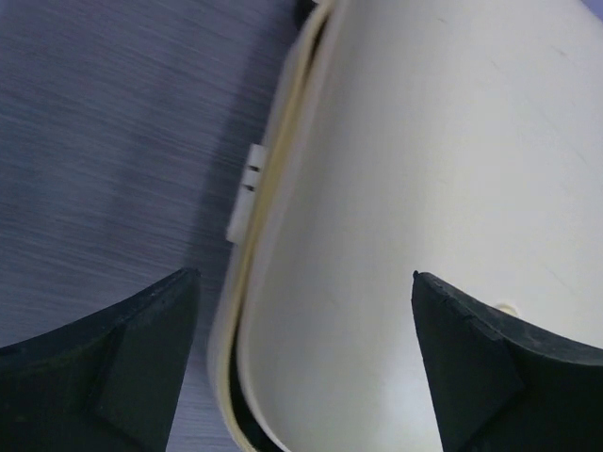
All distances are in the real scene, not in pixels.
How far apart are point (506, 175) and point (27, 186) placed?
1.155 feet

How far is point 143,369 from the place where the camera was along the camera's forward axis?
0.330 ft

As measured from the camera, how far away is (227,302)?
27.1 centimetres

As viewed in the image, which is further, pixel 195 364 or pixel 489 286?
pixel 195 364

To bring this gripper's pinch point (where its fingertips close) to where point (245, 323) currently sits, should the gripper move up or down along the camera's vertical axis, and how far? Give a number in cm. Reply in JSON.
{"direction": "down", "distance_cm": 4.4}

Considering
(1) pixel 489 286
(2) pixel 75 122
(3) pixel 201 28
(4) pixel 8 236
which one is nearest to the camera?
(1) pixel 489 286

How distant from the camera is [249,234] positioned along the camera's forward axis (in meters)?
0.28

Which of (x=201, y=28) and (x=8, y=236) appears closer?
(x=8, y=236)

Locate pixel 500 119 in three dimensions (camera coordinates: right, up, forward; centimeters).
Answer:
(11.8, 6.3, 23.7)

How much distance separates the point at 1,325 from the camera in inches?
12.29

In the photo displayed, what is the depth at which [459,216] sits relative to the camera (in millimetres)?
222

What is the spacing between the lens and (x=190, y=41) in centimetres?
39.6

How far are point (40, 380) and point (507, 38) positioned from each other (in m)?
0.29

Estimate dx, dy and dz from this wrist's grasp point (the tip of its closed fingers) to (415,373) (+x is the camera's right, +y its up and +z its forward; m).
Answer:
(0.060, -0.061, 0.068)

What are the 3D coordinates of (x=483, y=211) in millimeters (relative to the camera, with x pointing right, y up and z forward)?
(102, 8, 225)

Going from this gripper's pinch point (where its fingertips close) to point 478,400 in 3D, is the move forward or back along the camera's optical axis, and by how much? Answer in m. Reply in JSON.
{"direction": "back", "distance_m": 0.060}

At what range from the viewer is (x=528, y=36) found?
25.8cm

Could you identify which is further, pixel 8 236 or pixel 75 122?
pixel 75 122

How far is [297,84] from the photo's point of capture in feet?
0.99

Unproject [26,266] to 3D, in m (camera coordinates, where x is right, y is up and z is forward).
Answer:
(-0.216, -0.032, 0.323)

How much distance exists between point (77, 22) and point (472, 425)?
0.42 metres

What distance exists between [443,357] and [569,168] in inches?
8.37

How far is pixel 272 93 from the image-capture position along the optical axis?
0.43m

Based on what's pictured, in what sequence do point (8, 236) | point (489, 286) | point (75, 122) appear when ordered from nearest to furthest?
point (489, 286), point (8, 236), point (75, 122)

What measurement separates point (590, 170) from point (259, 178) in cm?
22.7

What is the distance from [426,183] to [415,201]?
0.039ft

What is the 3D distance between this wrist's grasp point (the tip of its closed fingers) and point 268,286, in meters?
0.11
